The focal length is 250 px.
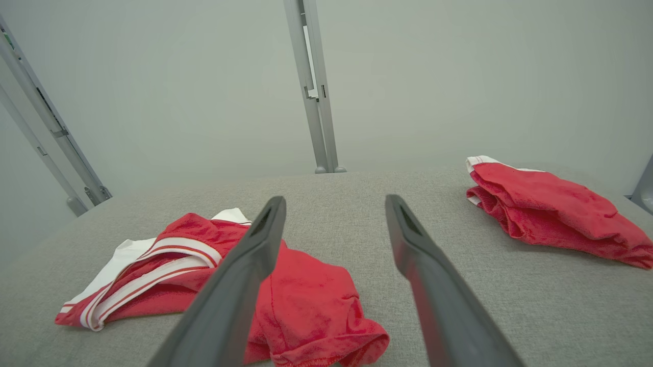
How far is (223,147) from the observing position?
35.05 inches

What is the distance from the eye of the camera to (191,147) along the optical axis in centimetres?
91.4

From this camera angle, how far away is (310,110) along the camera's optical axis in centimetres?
77.2

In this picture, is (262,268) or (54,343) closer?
(262,268)

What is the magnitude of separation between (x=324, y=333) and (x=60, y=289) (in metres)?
0.417

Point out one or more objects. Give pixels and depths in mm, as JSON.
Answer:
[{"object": "straight posts", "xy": [56, 133], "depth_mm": 940}]

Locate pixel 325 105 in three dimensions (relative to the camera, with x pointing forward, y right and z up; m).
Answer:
(0.747, -0.003, 0.231)

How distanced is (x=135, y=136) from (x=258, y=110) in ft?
1.724

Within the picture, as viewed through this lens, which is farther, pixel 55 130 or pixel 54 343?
pixel 55 130

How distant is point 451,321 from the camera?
0.199ft

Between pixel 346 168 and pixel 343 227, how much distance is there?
1.629 feet

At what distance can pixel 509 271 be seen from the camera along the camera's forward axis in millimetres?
264

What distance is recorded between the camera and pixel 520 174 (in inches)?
13.19

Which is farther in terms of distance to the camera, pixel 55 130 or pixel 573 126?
pixel 55 130

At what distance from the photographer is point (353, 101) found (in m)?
0.726

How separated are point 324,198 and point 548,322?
1.034 feet

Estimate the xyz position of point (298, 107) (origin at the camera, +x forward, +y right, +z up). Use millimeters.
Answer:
(775, -88, 234)

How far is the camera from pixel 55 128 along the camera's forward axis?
3.067 feet
